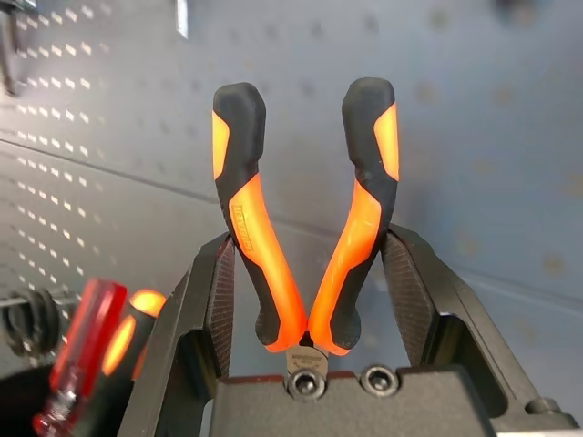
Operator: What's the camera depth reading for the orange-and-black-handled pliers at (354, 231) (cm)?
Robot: 12.1
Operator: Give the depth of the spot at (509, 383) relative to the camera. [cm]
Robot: 7.3
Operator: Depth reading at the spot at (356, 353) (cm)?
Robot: 16.4
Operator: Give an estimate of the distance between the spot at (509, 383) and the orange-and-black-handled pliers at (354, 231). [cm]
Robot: 6.1
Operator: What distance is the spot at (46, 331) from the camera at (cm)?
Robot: 29.0
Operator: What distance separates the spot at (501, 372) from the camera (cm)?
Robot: 7.5
